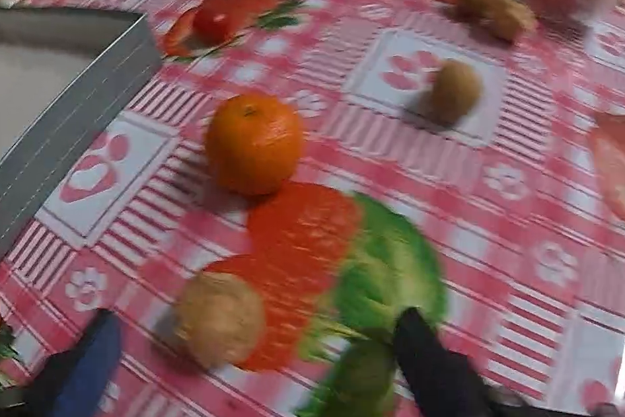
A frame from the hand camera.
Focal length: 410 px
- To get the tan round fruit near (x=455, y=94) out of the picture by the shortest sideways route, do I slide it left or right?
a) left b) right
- b
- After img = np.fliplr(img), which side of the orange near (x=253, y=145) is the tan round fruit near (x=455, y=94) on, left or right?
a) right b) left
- b
